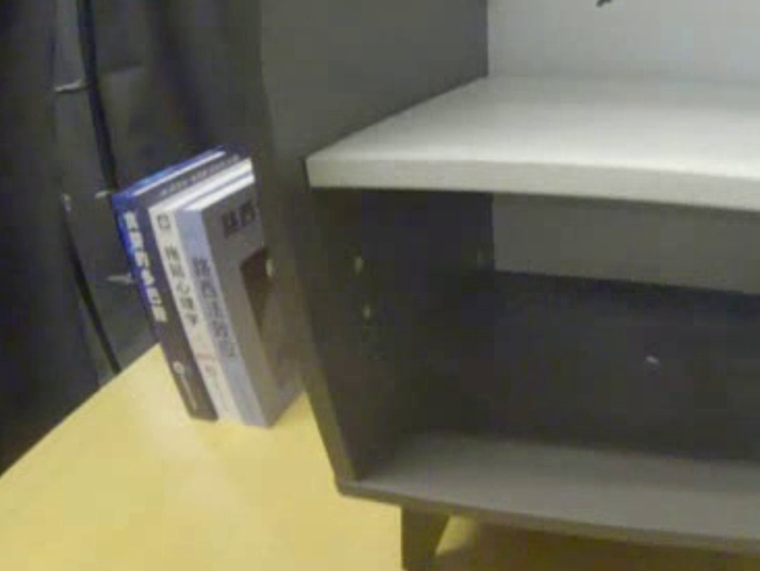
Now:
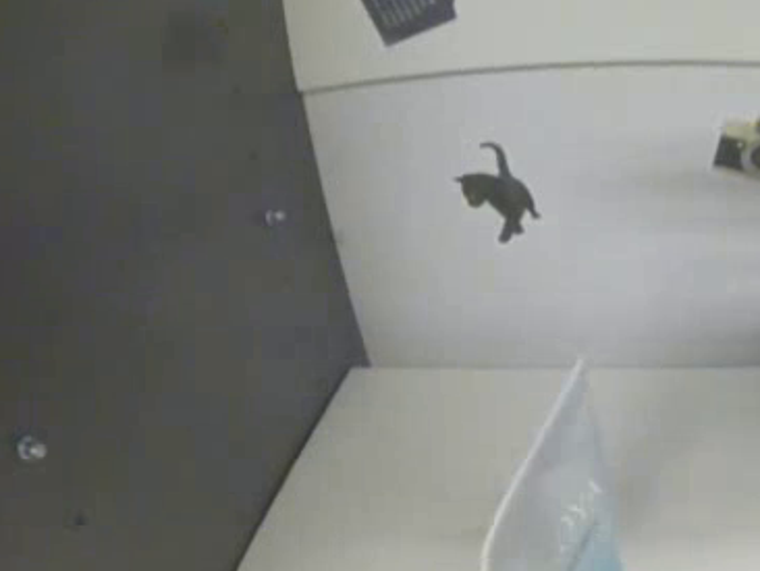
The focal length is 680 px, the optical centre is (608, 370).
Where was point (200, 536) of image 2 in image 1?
[394, 76]
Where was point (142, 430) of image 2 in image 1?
[392, 1]
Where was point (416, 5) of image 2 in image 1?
out of view
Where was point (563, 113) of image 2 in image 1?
out of view
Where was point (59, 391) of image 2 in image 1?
out of view
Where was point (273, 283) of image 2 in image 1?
out of view
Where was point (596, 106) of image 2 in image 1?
out of view
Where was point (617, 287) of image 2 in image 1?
[666, 41]
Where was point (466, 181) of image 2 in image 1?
out of view
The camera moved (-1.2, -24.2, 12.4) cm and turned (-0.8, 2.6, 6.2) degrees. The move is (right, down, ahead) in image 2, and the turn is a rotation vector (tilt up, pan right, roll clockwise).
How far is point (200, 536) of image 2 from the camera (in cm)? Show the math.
In image 1: (394, 76)
Lens distortion: too large to triangulate
Depth: about 19.8 cm
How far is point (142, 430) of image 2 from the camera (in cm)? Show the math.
In image 1: (392, 1)
Lens distortion: too large to triangulate
Depth: about 17.4 cm
